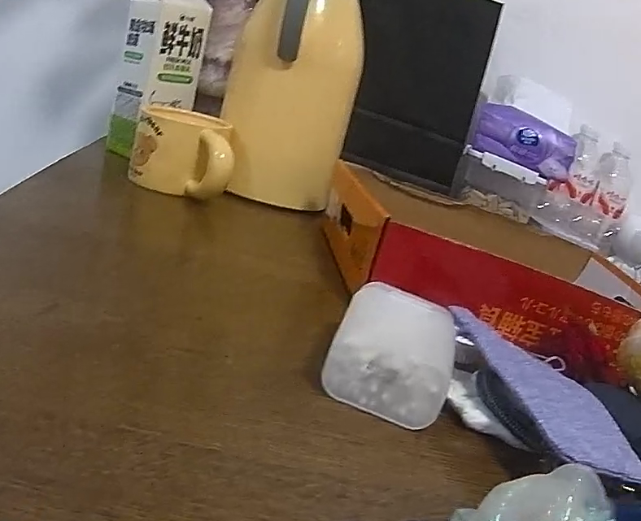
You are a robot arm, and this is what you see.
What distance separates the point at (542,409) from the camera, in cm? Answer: 29.6 cm
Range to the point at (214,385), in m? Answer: 0.285 m
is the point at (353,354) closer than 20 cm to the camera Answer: no
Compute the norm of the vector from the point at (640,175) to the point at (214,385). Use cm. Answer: 91.2 cm
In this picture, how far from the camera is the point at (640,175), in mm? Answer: 932 mm
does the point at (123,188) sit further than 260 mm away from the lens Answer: yes
